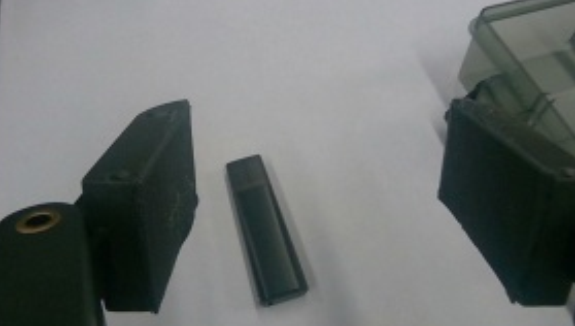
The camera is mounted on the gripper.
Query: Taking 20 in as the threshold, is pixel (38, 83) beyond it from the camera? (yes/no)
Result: no
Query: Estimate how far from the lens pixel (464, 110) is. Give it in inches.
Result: around 3.8 in
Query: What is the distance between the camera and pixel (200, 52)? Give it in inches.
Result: around 9.2 in
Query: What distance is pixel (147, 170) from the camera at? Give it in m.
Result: around 0.076 m
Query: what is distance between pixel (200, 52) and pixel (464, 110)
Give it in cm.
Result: around 16.8 cm
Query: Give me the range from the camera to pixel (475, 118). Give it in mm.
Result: around 92 mm
